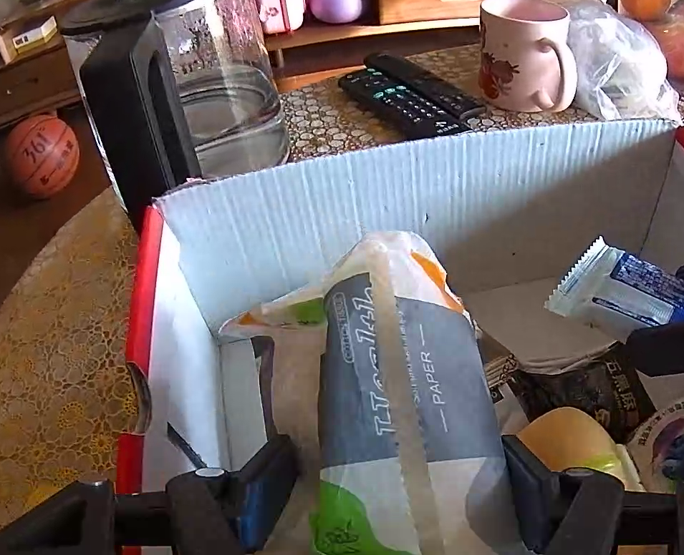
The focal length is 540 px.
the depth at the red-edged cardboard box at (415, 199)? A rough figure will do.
0.26 meters
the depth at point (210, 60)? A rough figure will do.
0.31 meters
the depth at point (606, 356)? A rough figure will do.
0.23 meters
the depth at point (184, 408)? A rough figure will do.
0.22 meters
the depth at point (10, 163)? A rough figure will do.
1.23 meters
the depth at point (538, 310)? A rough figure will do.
0.30 meters
